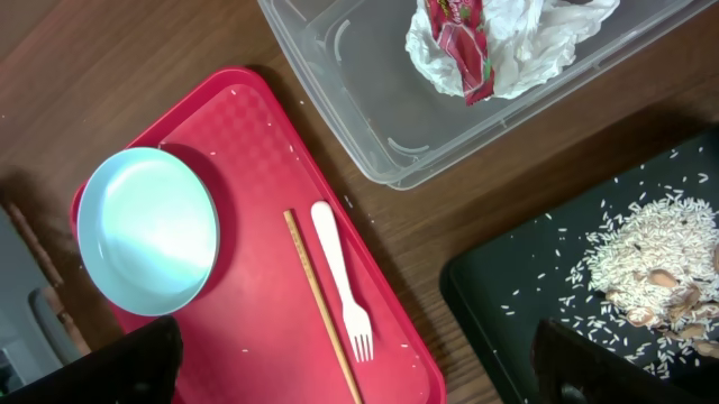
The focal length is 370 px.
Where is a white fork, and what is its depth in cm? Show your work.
Position in the image: (355, 318)
Edges: (319, 201), (369, 360)
Size in the image = √((369 - 319)² + (360 - 201)²) = 167 px
Physical size ≈ 16.4 cm
Depth = focal length × physical size / size in the image = 370 × 16.4 / 167 = 36.3 cm
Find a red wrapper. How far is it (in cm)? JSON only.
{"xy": [463, 35], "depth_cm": 29.1}
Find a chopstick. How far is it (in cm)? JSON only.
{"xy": [288, 212], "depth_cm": 37.2}
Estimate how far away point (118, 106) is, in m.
0.426
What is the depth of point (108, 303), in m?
0.437
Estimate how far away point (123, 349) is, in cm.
7.3
